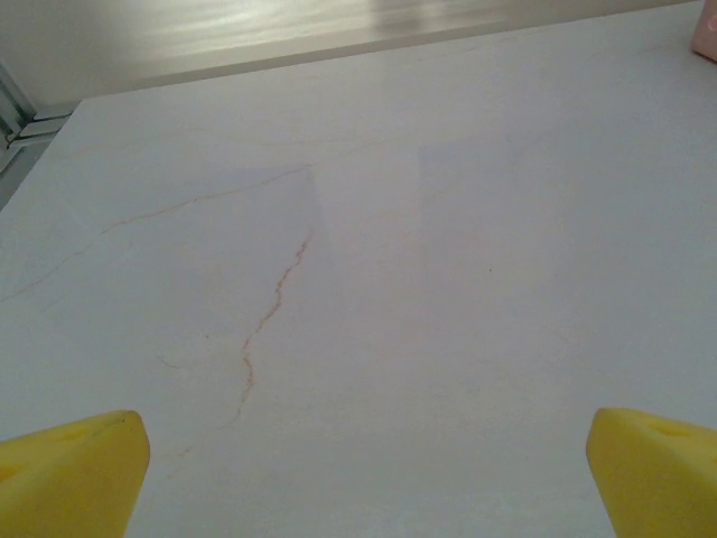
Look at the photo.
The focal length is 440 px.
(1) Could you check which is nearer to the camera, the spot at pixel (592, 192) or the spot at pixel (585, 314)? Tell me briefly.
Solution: The spot at pixel (585, 314).
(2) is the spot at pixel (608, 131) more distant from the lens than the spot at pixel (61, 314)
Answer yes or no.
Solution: Yes.
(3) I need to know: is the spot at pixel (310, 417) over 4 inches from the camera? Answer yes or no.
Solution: Yes.
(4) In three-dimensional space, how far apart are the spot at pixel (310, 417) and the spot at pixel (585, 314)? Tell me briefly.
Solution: Estimated: 4.7 inches.
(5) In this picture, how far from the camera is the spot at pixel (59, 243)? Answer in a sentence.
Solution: The camera is 10.0 inches from the spot at pixel (59, 243).
